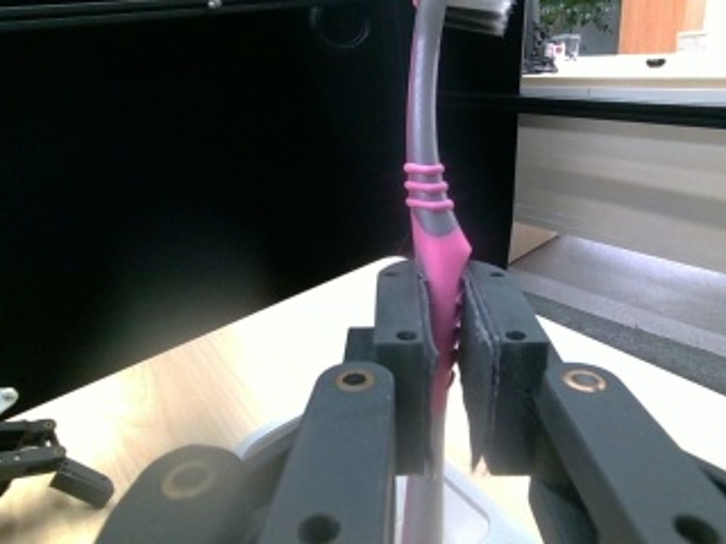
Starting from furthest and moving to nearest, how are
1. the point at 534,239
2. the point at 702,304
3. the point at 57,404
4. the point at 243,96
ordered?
the point at 534,239
the point at 702,304
the point at 243,96
the point at 57,404

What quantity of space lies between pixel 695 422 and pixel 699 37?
142.2 cm

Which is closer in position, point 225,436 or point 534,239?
point 225,436

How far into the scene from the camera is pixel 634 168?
133.1cm

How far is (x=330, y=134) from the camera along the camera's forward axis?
128.0 cm

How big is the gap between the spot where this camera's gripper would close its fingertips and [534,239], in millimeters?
2060

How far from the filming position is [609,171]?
54.91 inches

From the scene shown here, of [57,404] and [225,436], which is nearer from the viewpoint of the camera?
[225,436]

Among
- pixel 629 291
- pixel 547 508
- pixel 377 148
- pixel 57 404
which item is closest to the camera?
pixel 547 508

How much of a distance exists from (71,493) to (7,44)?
2.986ft

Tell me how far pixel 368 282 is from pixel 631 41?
3336 mm

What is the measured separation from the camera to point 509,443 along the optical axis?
0.077 metres

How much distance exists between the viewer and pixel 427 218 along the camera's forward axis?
97 mm

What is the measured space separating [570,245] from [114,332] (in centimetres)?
175.1

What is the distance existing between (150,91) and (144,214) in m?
0.256

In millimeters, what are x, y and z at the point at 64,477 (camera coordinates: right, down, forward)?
(-202, 140, 348)

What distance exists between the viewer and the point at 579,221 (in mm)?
1536

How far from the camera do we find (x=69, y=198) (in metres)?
1.025

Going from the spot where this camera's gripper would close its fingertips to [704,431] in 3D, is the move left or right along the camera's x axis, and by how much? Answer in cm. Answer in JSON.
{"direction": "right", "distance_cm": 22.5}

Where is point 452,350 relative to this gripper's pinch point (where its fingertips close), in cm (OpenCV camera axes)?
(0.2, 1.0, -0.8)

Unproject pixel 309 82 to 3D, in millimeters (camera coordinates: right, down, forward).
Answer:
(-128, -466, 1221)

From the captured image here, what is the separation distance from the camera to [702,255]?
126.4 cm

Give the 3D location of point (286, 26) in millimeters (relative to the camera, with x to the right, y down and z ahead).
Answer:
(-176, -579, 1169)

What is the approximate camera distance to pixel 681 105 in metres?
0.849

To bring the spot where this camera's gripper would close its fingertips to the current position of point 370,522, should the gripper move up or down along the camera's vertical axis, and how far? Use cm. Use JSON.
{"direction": "down", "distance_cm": 1.7}

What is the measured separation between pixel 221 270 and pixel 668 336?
1.331 metres
